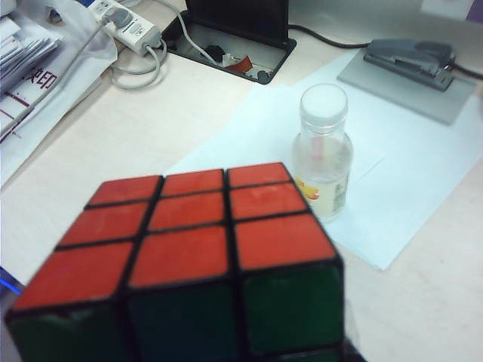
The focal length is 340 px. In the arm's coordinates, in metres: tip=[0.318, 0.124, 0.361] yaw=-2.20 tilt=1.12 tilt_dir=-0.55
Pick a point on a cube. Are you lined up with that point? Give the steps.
Cube: at (195, 234)
Spot straight below the gripper: (213, 313)
Gap right in the image ≈ 0.003 m
Gap up in the image ≈ 0.012 m
Image right, in the arm's axes = (cos(yaw), sin(yaw)) = (cos(-2.20), sin(-2.20)) = (-0.589, -0.808)
Image up, in the arm's axes = (-sin(yaw), cos(yaw)) = (0.808, -0.589)
Move = gap right * image right + gap up * image up = 0.003 * (-0.589, -0.808) + 0.012 * (0.808, -0.589) = (0.008, -0.009) m
Goal = tip + move = (0.318, 0.124) + (0.008, -0.009) = (0.326, 0.115) m
Distance to move = sqrt(0.008^2 + (-0.009)^2) = 0.012 m
Lined up (within 0.02 m)? 0.012 < 0.02, so yes
